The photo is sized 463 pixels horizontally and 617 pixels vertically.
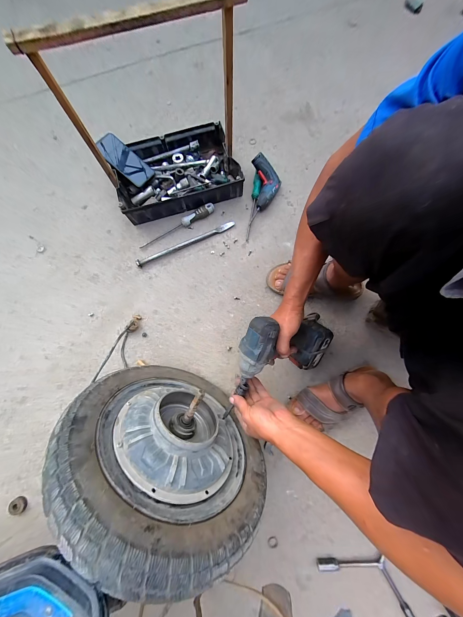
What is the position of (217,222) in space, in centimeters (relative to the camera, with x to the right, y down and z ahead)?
(-4.2, -26.6, 67.2)

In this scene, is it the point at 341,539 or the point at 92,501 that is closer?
the point at 92,501

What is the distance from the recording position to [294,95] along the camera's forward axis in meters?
0.75

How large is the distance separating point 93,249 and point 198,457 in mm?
623

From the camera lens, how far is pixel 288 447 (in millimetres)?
343

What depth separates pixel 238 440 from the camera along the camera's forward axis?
0.44 m

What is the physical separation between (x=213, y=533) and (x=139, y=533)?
0.302 ft

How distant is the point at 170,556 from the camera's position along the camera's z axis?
236mm

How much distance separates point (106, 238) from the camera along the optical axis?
2.154 ft

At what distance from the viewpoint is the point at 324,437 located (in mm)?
338

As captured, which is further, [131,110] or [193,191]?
[131,110]

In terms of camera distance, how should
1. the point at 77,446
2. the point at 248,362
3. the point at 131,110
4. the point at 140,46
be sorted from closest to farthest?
the point at 77,446
the point at 248,362
the point at 140,46
the point at 131,110

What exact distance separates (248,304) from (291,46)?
0.84 metres

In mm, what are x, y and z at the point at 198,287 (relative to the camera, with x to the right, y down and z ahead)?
(-95, -63, 641)

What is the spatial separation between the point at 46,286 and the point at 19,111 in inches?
23.27

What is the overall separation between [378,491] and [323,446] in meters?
0.12

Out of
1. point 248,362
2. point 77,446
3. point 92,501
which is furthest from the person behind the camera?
point 248,362

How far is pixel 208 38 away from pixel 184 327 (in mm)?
825

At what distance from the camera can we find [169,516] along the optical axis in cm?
27.5

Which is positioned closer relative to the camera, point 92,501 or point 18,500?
point 92,501

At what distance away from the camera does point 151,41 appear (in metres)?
0.58

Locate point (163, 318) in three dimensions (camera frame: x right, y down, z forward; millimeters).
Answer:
(-191, 28, 620)

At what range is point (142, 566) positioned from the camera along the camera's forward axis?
8.82 inches
